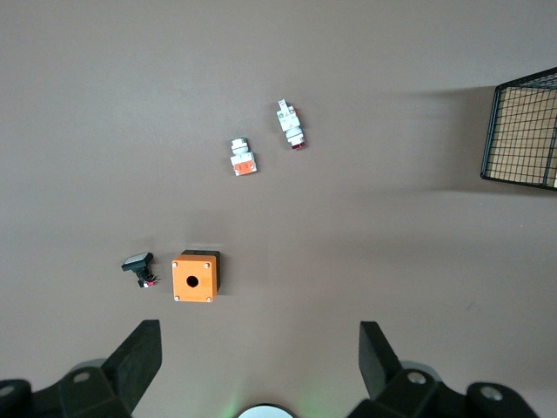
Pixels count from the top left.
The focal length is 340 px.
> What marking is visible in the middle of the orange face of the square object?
There is a round black spot in the middle of the orange face.
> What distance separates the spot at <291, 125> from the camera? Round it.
57 cm
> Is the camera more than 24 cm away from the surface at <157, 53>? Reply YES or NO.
YES
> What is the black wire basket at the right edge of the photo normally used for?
Holding or storing items
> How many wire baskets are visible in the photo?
There is one wire basket visible.
